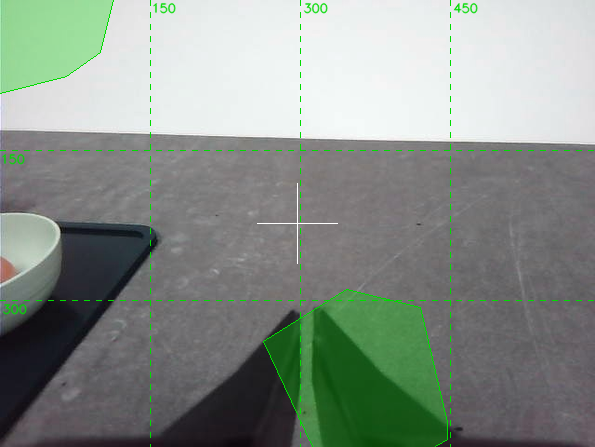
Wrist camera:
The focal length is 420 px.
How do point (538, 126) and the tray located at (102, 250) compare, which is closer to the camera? The tray located at (102, 250).
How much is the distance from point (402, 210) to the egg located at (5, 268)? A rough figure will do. 0.38 meters.
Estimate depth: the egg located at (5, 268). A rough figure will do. 0.31 meters.
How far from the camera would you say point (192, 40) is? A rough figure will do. 0.67 meters.
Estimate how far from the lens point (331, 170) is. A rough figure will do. 0.60 meters.
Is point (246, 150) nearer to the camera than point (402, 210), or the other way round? Point (402, 210).
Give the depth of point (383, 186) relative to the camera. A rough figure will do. 0.55 meters.
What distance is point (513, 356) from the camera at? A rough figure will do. 0.29 meters.
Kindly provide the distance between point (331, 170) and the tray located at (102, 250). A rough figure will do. 0.32 meters.
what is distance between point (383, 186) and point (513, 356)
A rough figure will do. 0.29 meters.
